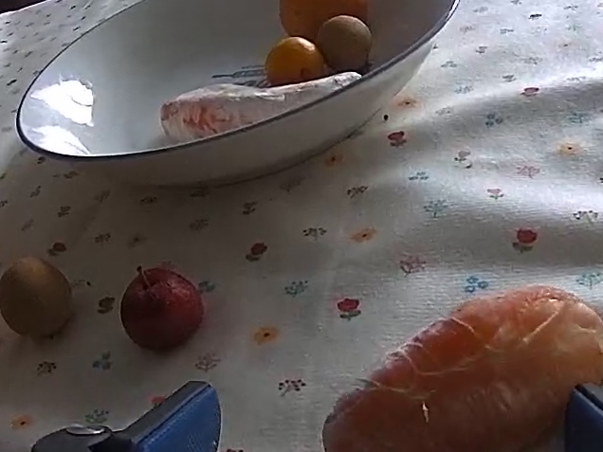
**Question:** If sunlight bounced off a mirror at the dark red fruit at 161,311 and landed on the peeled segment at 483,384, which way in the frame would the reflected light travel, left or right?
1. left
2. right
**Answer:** 2

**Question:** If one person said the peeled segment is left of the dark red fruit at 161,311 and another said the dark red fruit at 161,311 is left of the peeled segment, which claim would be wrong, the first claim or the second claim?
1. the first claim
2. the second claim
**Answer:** 1

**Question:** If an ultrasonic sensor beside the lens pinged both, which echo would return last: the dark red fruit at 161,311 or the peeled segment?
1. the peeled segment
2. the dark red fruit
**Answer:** 2

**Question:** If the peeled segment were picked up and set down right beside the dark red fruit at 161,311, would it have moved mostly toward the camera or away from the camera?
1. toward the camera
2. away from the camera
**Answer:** 2

